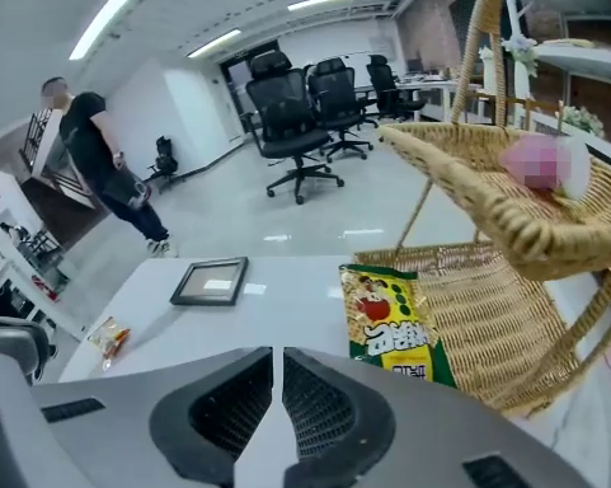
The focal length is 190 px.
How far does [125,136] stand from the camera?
2.988m

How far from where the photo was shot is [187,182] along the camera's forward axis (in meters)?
3.221

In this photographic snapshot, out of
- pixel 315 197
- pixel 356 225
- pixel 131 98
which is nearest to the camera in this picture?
pixel 356 225

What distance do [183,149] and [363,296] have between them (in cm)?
466.0

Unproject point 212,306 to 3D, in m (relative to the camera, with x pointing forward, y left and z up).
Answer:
(0.309, 0.166, -0.114)

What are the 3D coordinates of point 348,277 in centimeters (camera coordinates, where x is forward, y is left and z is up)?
(22.8, -5.2, -4.0)

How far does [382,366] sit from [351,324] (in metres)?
0.049

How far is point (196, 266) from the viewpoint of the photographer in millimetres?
390

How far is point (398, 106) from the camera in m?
2.080

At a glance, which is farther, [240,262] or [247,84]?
[247,84]

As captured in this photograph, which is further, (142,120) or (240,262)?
(142,120)

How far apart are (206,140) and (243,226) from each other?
3.725 meters

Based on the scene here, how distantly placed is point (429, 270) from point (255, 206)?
1540 millimetres

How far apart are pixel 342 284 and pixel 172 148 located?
4.788 metres

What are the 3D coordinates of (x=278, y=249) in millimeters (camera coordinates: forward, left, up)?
(1114, 155, -33)

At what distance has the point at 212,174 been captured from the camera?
310.8 centimetres

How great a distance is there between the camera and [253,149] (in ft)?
13.140

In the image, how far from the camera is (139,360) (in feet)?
0.763

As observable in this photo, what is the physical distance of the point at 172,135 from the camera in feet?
10.523

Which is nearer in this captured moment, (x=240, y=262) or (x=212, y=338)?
(x=212, y=338)

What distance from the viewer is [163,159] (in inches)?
125.60

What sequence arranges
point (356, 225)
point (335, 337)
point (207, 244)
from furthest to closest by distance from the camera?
point (207, 244) → point (356, 225) → point (335, 337)

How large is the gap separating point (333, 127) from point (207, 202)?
5.317 ft
